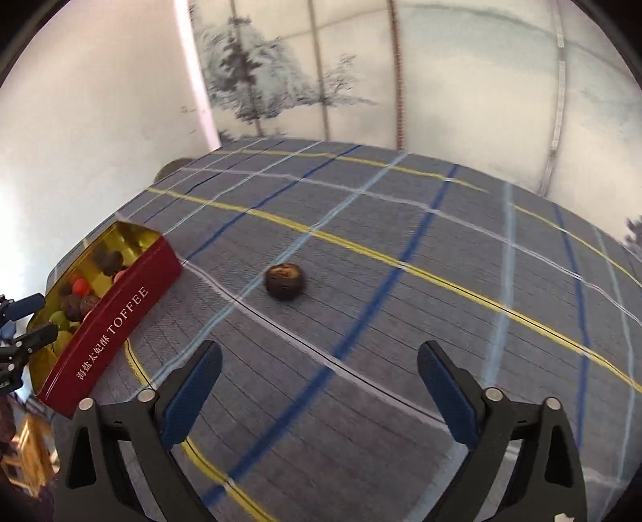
object width the lone dark fruit located at [283, 281] - 0.034 m.
depth reading for the lone dark fruit located at [283, 281] - 0.194 m.
